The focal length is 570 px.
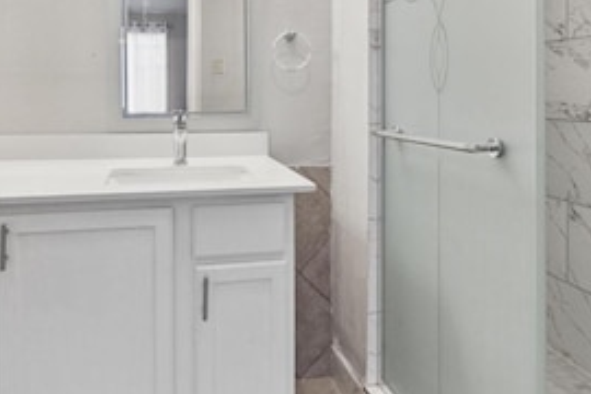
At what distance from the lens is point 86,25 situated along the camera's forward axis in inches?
77.8

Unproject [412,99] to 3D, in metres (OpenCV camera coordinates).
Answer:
(0.36, -0.31, 1.74)

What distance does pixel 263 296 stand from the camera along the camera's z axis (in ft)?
5.43

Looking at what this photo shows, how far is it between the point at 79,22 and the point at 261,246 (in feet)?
3.53

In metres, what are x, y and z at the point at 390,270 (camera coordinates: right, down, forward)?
(0.31, 0.22, 1.99)

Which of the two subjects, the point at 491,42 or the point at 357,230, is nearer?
the point at 491,42

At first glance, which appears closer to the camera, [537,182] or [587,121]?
[537,182]

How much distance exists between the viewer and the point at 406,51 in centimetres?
176

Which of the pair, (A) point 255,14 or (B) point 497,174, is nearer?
(B) point 497,174

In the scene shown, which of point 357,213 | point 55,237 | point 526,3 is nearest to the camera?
point 526,3

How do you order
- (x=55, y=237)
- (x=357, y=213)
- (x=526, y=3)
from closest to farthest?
(x=526, y=3), (x=55, y=237), (x=357, y=213)

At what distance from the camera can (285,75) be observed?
2194 millimetres

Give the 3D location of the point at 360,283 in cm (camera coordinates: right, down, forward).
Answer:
(22, 28, 209)

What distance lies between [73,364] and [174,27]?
117 centimetres

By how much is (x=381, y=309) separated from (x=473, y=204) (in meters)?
0.71

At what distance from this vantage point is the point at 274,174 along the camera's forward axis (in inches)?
71.7

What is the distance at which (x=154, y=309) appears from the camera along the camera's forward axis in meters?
1.58

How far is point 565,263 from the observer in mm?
2380

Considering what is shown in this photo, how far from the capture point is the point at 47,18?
6.36 feet

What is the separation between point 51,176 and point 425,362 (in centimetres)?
124

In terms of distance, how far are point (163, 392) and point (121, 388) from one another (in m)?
0.11

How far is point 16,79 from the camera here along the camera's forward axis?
195 centimetres

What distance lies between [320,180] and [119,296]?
1.00 metres
